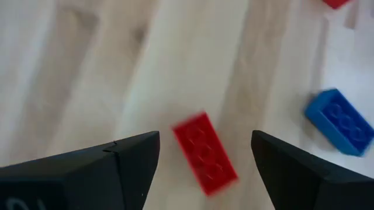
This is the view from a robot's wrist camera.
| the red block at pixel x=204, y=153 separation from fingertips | 5.0 centimetres |
